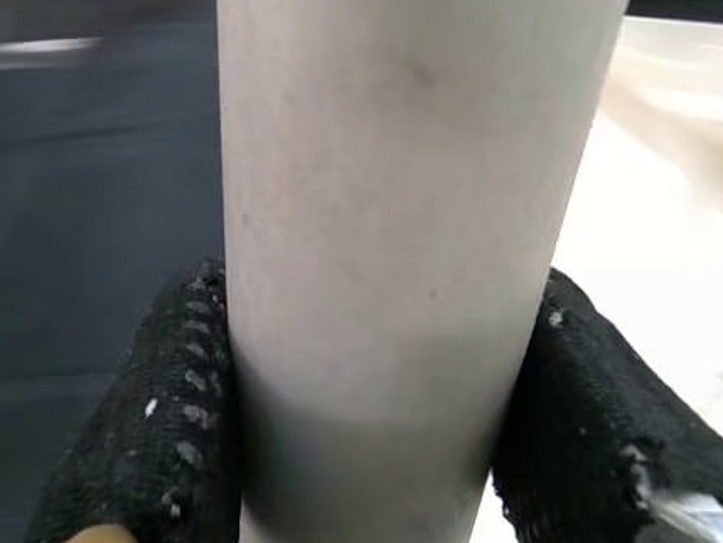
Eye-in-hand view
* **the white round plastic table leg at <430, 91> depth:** 54 mm
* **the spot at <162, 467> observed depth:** 58 mm
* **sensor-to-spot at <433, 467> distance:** 74 mm
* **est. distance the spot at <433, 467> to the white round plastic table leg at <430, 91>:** 40 mm
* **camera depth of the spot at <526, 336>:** 72 mm
